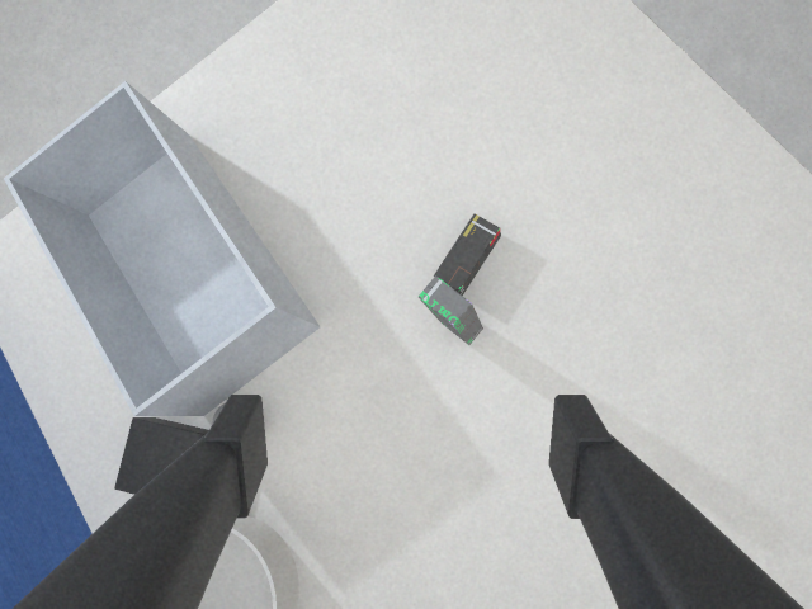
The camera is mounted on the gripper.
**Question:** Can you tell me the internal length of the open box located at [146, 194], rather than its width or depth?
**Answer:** around 241 mm

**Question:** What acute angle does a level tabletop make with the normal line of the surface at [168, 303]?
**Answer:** around 90°

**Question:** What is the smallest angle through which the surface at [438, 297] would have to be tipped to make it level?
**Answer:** around 0°

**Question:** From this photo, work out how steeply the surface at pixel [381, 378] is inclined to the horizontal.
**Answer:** around 0°

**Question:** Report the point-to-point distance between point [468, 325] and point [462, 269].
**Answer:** around 72 mm

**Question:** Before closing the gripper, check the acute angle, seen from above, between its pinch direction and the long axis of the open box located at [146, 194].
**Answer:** around 54°

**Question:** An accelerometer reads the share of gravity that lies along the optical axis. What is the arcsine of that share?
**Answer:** around 75°

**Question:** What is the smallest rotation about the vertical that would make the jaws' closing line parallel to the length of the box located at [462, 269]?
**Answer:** around 56°

